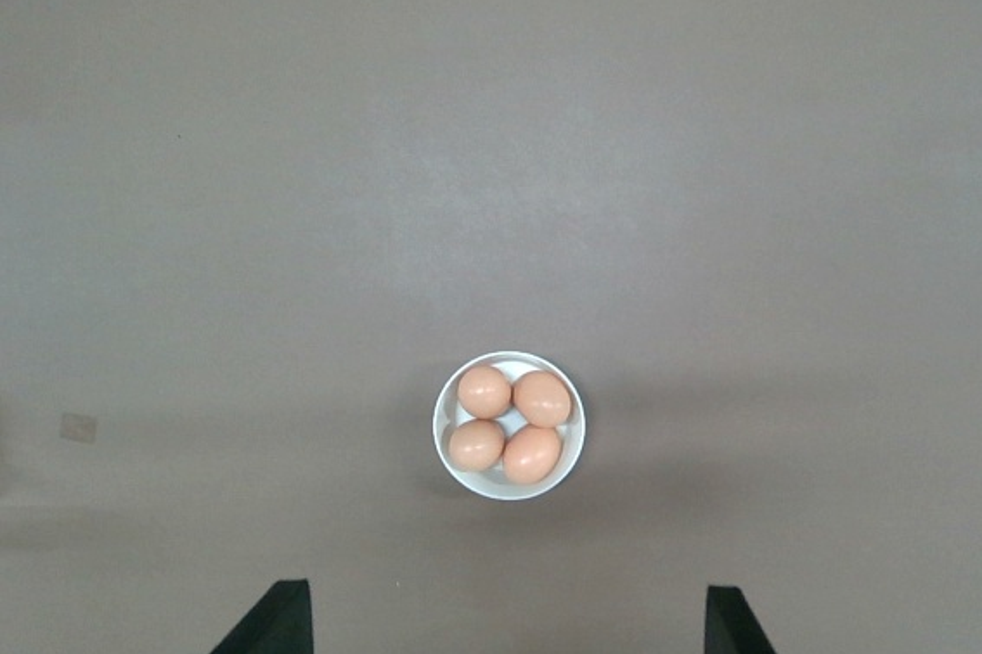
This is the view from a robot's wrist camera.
Q1. Tell me the along-axis distance from the gripper's tips to the egg near (532, 452). Tell me briefly.
A1. 35.7 cm along the approach axis.

Q2. Please check if the fingers are aligned to the white bowl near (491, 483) within 4 cm.
A2. No.

Q3. how far do the fingers have to go forward to get to the white bowl
Tell me briefly.
A3. 36.8 cm or so.

